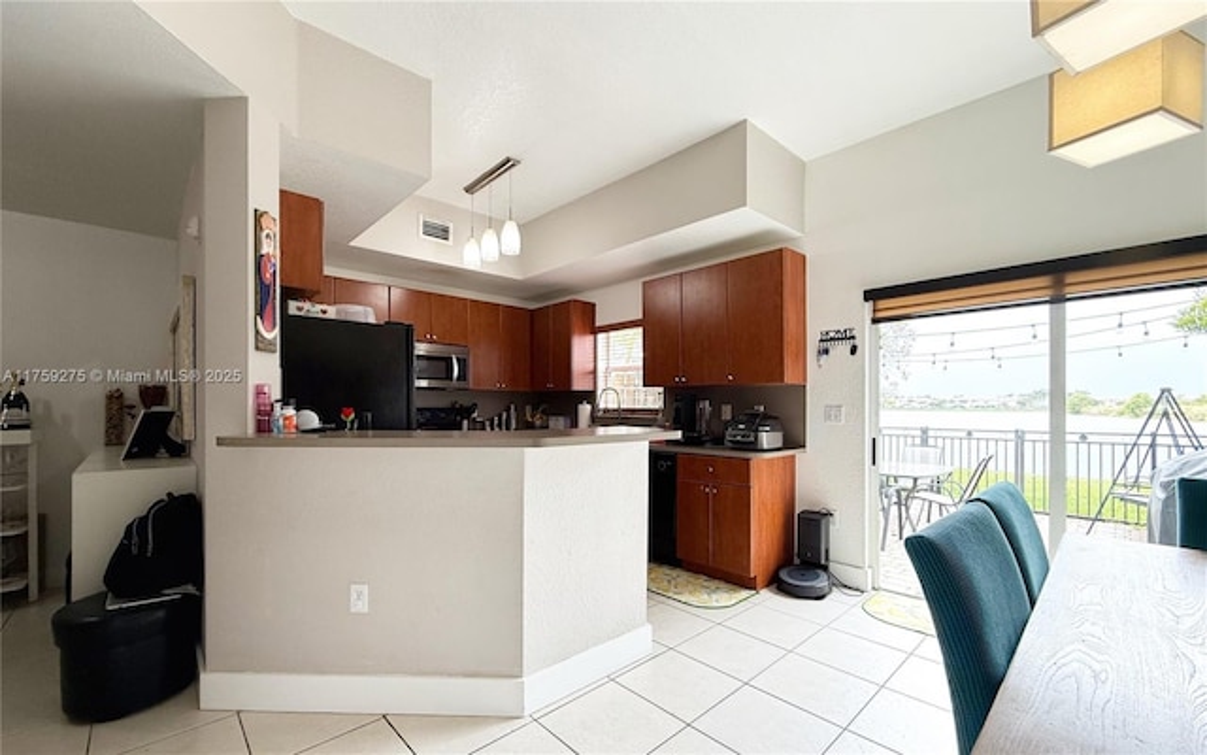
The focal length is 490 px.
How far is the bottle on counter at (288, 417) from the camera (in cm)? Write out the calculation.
Edges: (288, 399), (289, 434)
Actual size ~ 15.6 cm
Apparent size = sqrt((289 - 288)**2 + (434 - 399)**2) = 35 px
Depth = focal length * actual size / apparent size = 490 * 15.6 / 35 = 218.4 cm
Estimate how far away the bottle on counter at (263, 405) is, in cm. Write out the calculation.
Edges: (262, 383), (264, 433)
Actual size ~ 21.4 cm
Apparent size = sqrt((264 - 262)**2 + (433 - 383)**2) = 50 px
Depth = focal length * actual size / apparent size = 490 * 21.4 / 50 = 209.7 cm
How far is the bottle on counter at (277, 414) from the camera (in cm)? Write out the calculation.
Edges: (276, 399), (276, 435)
Actual size ~ 15.6 cm
Apparent size = 435 - 399 = 36 px
Depth = focal length * actual size / apparent size = 490 * 15.6 / 36 = 212.3 cm
